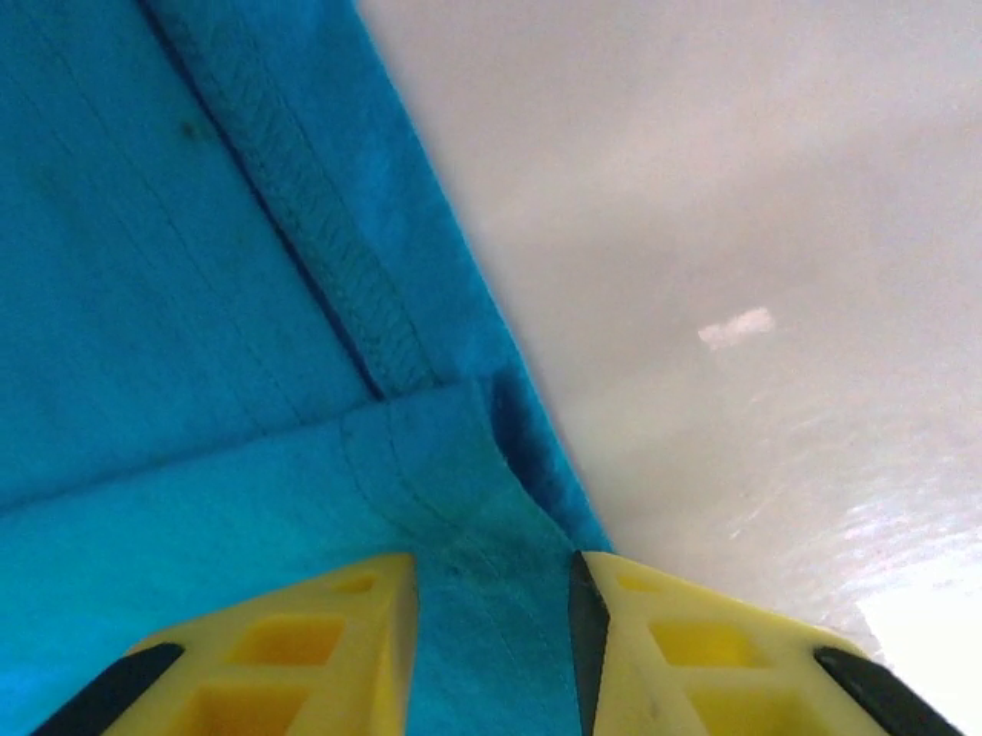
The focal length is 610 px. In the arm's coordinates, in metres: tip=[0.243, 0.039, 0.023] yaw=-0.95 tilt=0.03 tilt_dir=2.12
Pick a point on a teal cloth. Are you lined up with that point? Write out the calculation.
Teal cloth: pixel (264, 382)
Where the gripper would land: (497, 555)
Offset right in the picture ≈ -0.035 m
Offset up in the picture ≈ 0.030 m
Picture right, in the arm's axes = (cos(yaw), sin(yaw)) = (cos(-0.95), sin(-0.95)) = (0.582, -0.813)
Picture up, in the arm's axes = (-sin(yaw), cos(yaw)) = (0.813, 0.582)
Move = offset right * picture right + offset up * picture up = -0.035 * (0.582, -0.813) + 0.030 * (0.813, 0.582) = (0.004, 0.046) m
Target = tip + move = (0.243, 0.039) + (0.004, 0.046) = (0.247, 0.085) m
Distance to move = sqrt(0.004^2 + 0.046^2) = 0.046 m
Lined up (within 0.02 m)? 0.046 >= 0.02, so no
